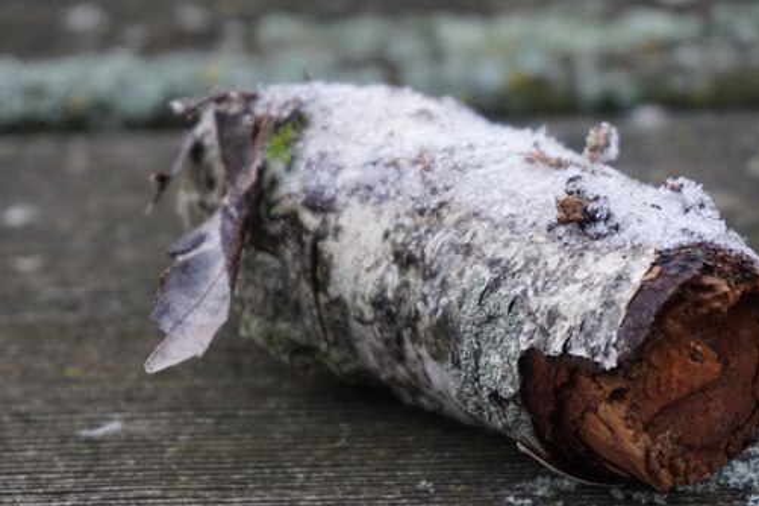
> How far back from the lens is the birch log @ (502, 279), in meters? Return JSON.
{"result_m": 0.322}
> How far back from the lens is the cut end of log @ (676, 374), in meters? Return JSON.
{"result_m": 0.311}
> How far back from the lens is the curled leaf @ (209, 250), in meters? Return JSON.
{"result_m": 0.360}
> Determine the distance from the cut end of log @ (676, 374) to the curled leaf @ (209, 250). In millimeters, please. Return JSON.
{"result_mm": 102}
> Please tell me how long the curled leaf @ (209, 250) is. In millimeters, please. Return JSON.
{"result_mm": 51}
